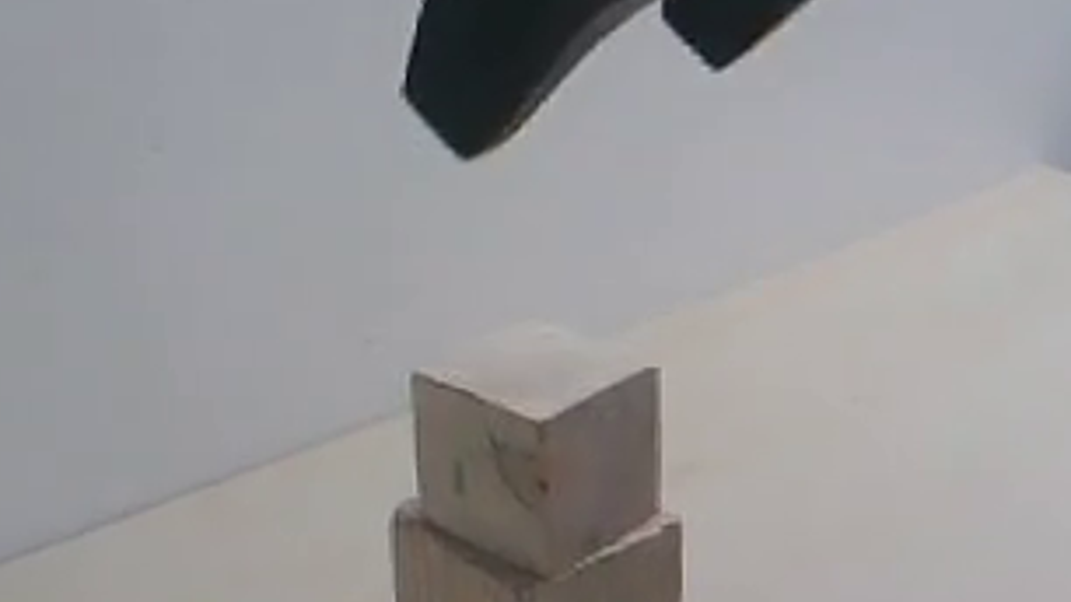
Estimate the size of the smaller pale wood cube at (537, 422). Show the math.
Actual size ≈ 5.6 cm
Edges: (537, 327), (537, 572)
Size in pixels = 572 − 327 = 245 px
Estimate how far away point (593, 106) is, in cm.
87.3
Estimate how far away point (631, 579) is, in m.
0.388
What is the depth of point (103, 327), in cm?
74.0
